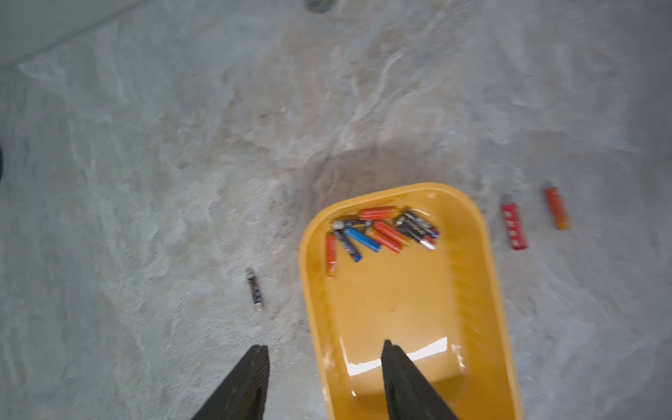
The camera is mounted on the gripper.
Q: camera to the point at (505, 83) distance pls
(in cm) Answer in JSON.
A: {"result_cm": 25.0}
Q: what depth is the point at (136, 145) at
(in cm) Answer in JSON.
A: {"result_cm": 28.5}
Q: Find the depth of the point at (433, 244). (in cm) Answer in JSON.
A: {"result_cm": 25.4}
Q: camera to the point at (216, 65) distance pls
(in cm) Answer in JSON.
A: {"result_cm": 27.4}
